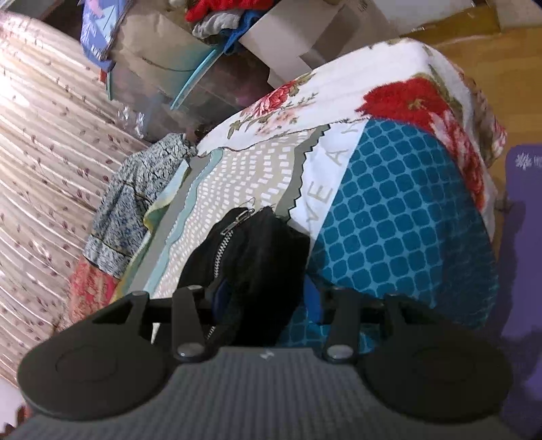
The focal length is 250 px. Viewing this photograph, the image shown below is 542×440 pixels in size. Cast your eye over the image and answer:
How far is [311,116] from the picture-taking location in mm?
256

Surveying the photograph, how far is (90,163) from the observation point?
3.426ft

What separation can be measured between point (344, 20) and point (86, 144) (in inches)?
50.42

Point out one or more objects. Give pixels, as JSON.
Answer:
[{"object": "pants", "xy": [250, 250]}, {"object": "bed", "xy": [400, 220]}, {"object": "silver zipper", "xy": [223, 244]}, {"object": "purple mat", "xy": [522, 237]}]

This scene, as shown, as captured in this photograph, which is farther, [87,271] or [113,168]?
[113,168]

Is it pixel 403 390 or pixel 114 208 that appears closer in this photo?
pixel 403 390

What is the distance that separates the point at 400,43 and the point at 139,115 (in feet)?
4.14

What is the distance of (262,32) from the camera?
1.086ft

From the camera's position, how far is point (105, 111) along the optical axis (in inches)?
40.32

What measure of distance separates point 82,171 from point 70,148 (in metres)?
0.15

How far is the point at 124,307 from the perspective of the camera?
76 millimetres

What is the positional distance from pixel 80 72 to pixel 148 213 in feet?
3.62

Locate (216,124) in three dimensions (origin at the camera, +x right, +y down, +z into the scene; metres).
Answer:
(-0.149, -0.275, 0.664)

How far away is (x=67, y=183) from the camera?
3.246 ft

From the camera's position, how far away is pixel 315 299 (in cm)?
9.9

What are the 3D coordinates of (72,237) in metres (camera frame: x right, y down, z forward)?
(-1.035, 0.082, 1.031)

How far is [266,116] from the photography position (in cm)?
37.5
